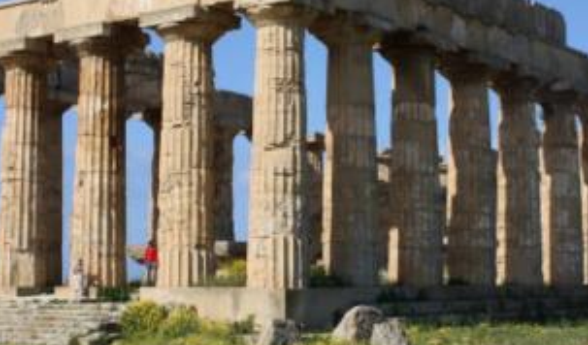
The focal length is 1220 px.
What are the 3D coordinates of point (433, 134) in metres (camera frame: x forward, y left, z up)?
(30.63, -3.51, 0.95)

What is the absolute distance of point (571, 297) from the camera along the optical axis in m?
35.8

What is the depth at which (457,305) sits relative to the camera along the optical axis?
1192 inches

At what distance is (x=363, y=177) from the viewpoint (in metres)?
28.1

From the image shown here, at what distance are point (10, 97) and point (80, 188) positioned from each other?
11.5 feet

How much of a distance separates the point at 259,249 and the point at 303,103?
3.27 meters

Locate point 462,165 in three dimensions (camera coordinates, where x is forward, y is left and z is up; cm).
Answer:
(3297, -456, 19)

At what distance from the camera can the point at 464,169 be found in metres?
32.9

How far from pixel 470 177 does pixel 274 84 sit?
8844 mm

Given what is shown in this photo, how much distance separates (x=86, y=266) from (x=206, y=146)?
446 centimetres

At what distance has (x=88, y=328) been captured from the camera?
24.9 m

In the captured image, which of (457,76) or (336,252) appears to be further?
(457,76)

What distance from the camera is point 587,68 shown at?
126 ft

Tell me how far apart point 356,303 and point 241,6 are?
6929 mm

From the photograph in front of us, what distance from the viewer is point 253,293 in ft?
83.0

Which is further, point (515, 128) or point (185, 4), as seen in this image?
point (515, 128)

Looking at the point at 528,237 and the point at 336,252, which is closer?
the point at 336,252

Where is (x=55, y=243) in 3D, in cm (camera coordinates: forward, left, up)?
(3248, 633, -188)

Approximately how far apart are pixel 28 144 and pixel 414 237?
10.2 m

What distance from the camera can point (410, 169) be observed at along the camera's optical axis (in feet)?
99.0

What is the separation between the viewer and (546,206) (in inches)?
1599
